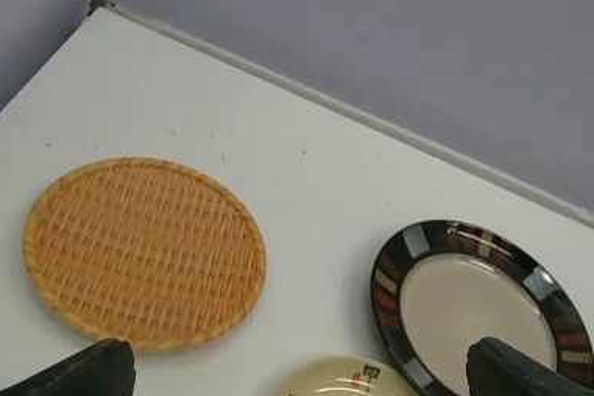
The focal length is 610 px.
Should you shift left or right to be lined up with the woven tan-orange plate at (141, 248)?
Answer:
left
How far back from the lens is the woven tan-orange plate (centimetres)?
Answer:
46 cm
